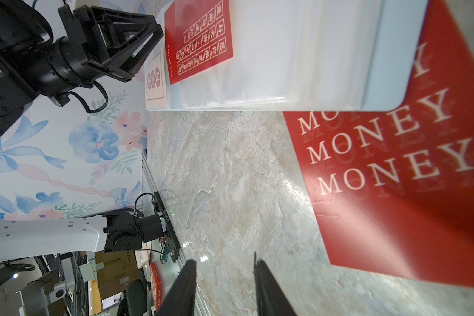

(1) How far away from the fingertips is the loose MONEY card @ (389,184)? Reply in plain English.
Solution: Distance from the claw tips to the loose MONEY card @ (389,184) is estimated at 9.9 centimetres.
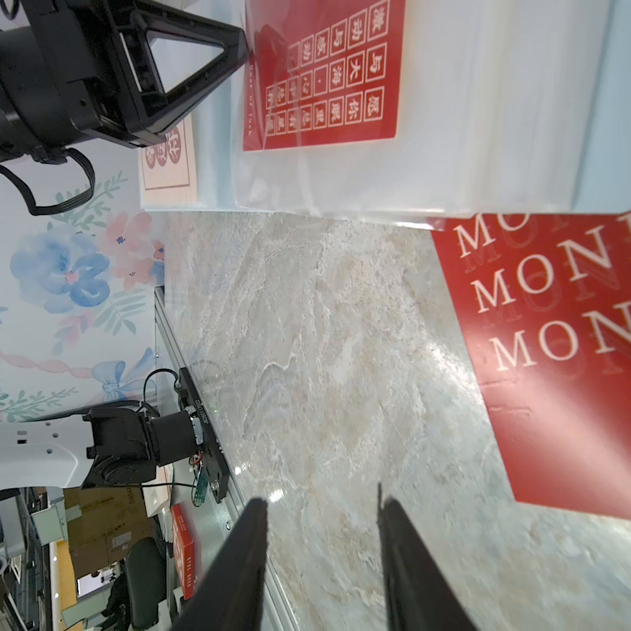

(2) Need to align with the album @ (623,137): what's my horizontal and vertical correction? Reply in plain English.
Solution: Pointing the fingers straight at the album @ (623,137) calls for a shift of 8.1 centimetres right and 8.5 centimetres up.
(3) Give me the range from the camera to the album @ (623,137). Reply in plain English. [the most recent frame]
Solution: From the look of it, the album @ (623,137) is 9.9 centimetres from the camera.
